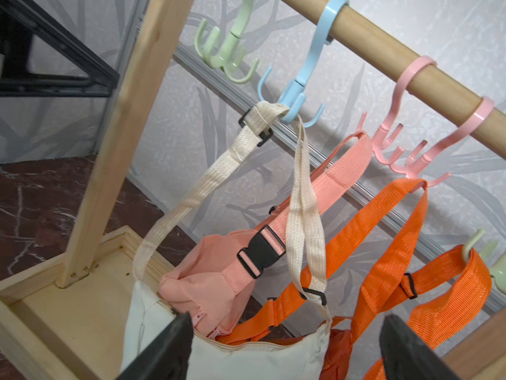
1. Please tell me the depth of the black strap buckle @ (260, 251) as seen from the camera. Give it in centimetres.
~32.5 cm
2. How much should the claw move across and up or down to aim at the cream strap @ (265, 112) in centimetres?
2.4 cm to the left, then 3.2 cm up
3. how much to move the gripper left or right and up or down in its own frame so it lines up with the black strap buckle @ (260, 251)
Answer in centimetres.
3.5 cm to the left, then 13.2 cm down
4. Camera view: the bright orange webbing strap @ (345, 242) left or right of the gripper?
Right
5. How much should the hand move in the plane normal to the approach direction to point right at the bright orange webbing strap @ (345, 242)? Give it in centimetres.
7.6 cm to the right, then 11.8 cm down
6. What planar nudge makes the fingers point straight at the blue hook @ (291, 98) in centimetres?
0.5 cm to the right, then 4.3 cm up
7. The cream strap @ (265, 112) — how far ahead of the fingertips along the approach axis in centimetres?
~21.3 cm
